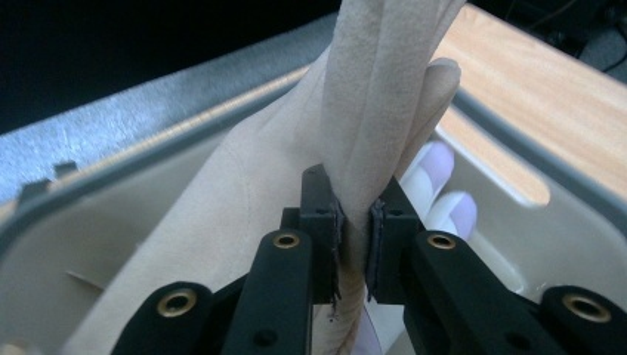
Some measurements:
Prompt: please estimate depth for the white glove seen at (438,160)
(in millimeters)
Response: The depth of the white glove seen at (438,160) is 191 millimeters.

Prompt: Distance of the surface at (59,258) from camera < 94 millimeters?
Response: No.

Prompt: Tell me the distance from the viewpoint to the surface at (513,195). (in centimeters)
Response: Relative to the camera, the surface at (513,195) sits at a depth of 18.3 centimeters.

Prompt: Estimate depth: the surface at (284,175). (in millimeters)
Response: In this image, the depth of the surface at (284,175) is roughly 115 millimeters.

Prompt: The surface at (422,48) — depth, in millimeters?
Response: The estimated depth of the surface at (422,48) from the camera is 66 millimeters.

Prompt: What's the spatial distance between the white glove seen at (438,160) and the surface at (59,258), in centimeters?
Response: The Euclidean distance from the white glove seen at (438,160) to the surface at (59,258) measures 22.5 centimeters.

